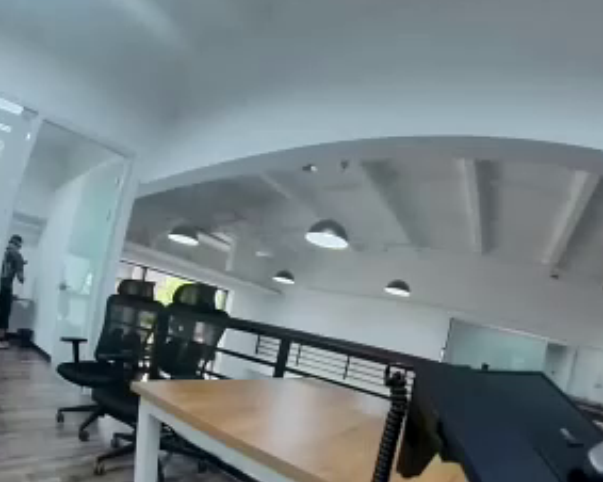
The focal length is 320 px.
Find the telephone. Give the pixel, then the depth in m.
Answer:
[550, 480], 0.108 m

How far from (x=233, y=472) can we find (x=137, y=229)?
4850 mm

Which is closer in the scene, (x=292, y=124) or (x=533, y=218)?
(x=292, y=124)

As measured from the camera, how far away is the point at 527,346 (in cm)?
516.0

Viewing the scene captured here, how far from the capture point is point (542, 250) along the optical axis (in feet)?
16.63

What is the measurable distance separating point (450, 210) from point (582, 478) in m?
5.55

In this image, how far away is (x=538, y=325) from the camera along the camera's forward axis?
4.85 meters

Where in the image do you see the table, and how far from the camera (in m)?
(295, 425), 0.664 m

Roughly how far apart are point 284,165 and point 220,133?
0.69m

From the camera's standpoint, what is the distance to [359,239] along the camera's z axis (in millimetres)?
6207

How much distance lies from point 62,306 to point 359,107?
3.44 meters

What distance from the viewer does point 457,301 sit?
567.7 centimetres

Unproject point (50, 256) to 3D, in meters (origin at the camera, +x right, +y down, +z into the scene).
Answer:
(-3.433, -0.042, 3.924)

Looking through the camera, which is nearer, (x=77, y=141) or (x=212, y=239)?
(x=77, y=141)

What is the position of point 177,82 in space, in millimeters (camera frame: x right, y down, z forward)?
(-1112, -1545, 3054)

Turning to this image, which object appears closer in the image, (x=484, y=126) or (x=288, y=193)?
(x=484, y=126)

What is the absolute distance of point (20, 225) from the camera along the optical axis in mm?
4049

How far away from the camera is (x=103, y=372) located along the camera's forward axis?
182.7cm

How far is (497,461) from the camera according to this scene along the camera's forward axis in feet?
0.41
